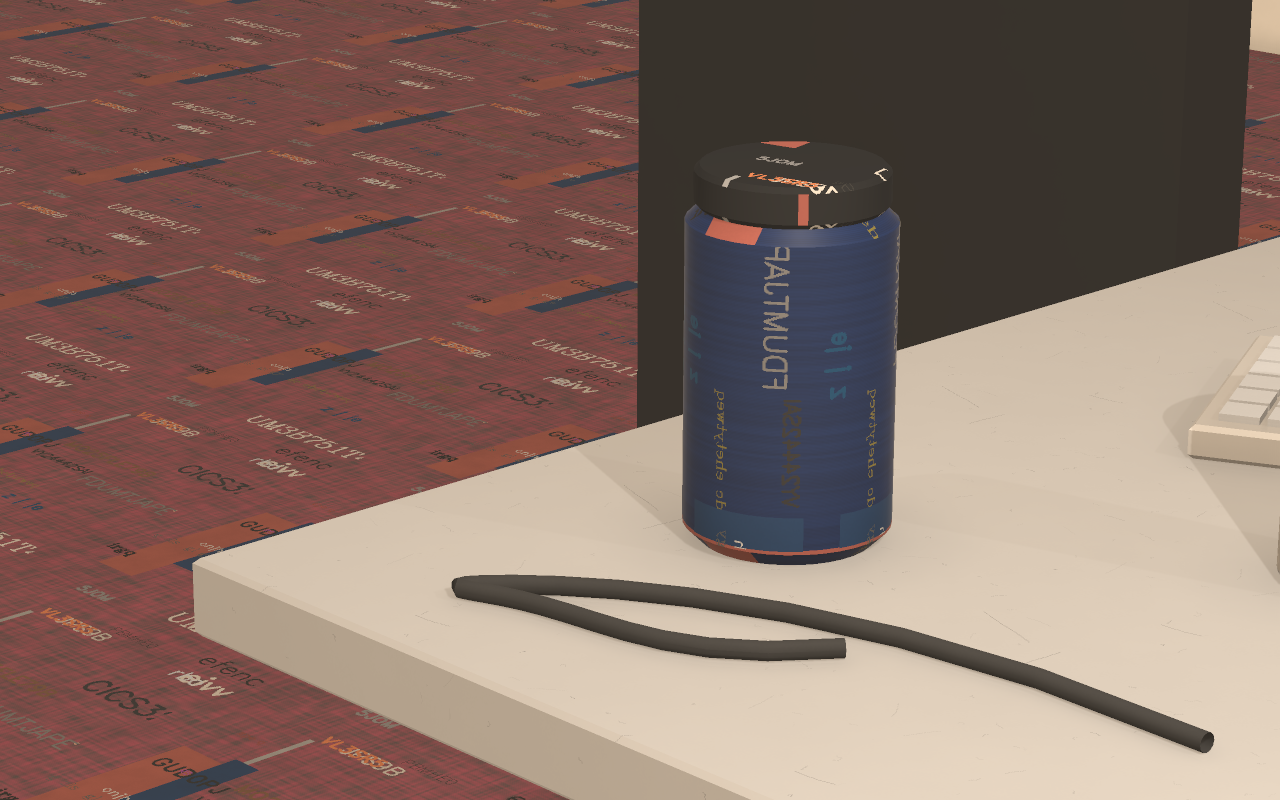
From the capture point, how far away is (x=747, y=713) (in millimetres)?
1167

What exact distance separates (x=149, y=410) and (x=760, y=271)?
2.49m

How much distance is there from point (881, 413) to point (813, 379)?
3.5cm

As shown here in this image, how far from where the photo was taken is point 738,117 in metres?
2.93

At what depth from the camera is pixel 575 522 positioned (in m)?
1.34

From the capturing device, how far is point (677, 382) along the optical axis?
9.992ft

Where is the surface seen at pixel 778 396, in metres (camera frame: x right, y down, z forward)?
(0.048, -0.001, 1.270)

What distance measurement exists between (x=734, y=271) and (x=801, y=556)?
106 mm

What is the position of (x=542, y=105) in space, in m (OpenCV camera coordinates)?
(-0.133, -0.402, 4.968)

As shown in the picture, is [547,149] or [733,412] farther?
[547,149]

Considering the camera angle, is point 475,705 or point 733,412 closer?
point 475,705

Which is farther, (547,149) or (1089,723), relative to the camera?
(547,149)

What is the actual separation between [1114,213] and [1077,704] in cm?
152.0

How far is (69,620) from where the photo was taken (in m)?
3.14

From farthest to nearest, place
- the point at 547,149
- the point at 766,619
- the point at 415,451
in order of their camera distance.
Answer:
the point at 547,149
the point at 415,451
the point at 766,619

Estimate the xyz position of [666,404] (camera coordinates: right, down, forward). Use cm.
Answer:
(2.2, 0.4, 306.2)

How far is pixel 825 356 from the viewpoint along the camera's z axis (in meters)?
1.27

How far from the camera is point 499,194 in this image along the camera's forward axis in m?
4.51

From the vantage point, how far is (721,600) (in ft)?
4.09

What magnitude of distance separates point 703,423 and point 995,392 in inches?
9.18

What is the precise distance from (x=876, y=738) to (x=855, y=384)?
170 mm

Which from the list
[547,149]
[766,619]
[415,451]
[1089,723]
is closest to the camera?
[1089,723]

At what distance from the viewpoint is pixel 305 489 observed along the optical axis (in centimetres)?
346.4
